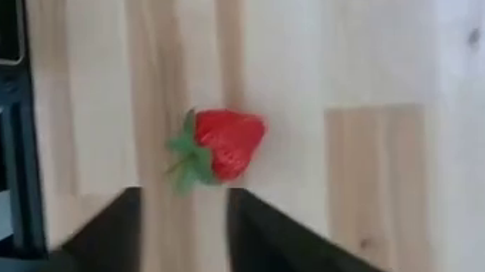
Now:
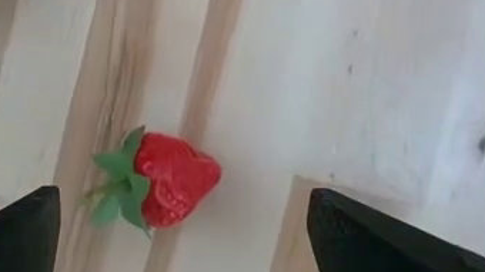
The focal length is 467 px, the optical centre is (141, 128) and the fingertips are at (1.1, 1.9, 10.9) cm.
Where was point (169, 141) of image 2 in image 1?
[217, 115]
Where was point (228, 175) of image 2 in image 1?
[272, 123]
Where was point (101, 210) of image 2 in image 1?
[181, 182]
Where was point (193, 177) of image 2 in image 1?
[244, 135]
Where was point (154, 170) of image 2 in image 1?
[212, 139]
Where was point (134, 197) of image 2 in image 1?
[203, 164]
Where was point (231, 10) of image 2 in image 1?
out of view
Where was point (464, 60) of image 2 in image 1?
out of view
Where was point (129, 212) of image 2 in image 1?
[203, 176]
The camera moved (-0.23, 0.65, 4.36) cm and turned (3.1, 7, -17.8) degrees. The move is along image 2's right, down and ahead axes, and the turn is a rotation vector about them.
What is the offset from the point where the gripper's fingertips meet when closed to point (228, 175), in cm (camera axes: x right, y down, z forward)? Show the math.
In image 1: (272, 123)
Lens distortion: small
With the camera's turn undone = (272, 123) rotated by (-3.1, -7, 17.8) degrees = (205, 178)
Disparity in x = 205 - 228 = -23 px
Pixels from centre = 205 - 141 = 64 px
Depth = (focal length * move right - pixels from centre * move ahead) / disparity = (467 * (-0.23) - 64 * 4.36) / (-23) = (-107.41 - 279.04) / (-23) = -386.45 / (-23) = 16.8 cm
Right of the camera = (x - centre x) * depth / focal length = (228 - 141) * 16.8 / 467 = 3.1 cm
Down from the camera = (y - centre y) * depth / focal length = (175 - 128) * 16.8 / 467 = 1.7 cm
Offset = (right, down, depth) - fingertips = (3.1, 1.7, 16.8) - (1.1, 1.9, 10.9) = (2.0, -0.2, 5.9) cm
Between the fingers? no
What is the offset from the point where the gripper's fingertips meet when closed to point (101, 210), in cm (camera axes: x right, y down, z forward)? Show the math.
In image 1: (181, 182)
Lens distortion: small
With the camera's turn undone = (181, 182) rotated by (-3.1, -7, 17.8) degrees = (102, 208)
Disparity in y = 208 - 210 = -2 px, too small to triangulate
Depth by eye: about 17.1 cm
Right of the camera = (x - centre x) * depth / focal length = (101 - 141) * 17.1 / 467 = -1.5 cm
Down from the camera = (y - centre y) * depth / focal length = (210 - 128) * 17.1 / 467 = 3.0 cm
Offset = (right, down, depth) - fingertips = (-1.5, 3.0, 17.1) - (1.1, 1.9, 10.9) = (-2.6, 1.1, 6.2) cm
Between the fingers? no
